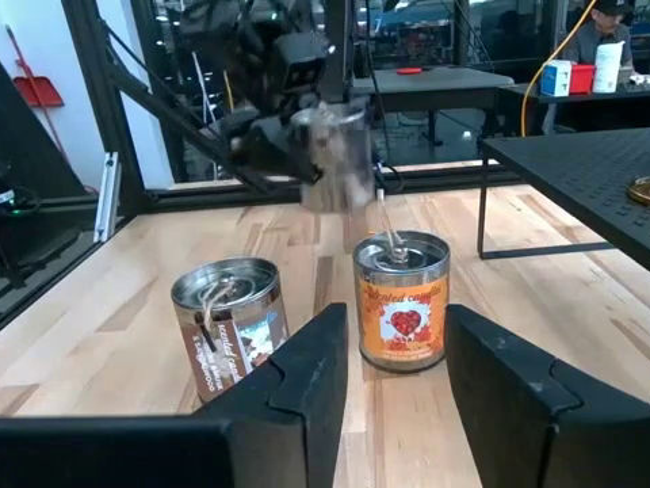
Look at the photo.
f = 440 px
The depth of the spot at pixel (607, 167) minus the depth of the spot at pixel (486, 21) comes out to -2.286 m.
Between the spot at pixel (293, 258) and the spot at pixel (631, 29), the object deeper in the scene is the spot at pixel (631, 29).
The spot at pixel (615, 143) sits 0.400 m from the camera.
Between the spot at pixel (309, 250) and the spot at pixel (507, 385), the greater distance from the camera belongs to the spot at pixel (309, 250).
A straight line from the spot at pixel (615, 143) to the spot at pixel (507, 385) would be 0.432 m long.
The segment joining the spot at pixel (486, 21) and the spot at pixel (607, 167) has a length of 2.741 m.
